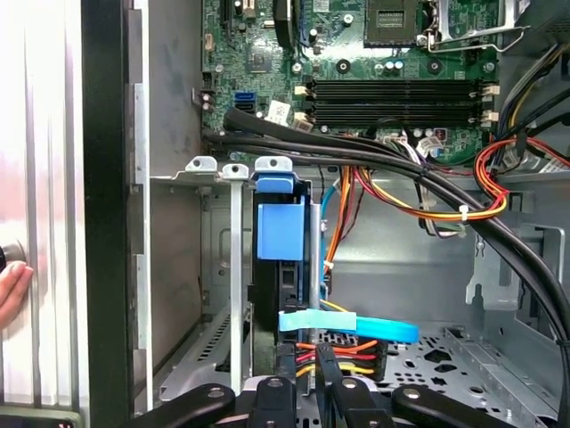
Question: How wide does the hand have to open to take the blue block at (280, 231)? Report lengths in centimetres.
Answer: roughly 2.2 cm

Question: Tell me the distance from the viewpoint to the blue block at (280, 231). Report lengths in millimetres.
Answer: Roughly 164 mm.

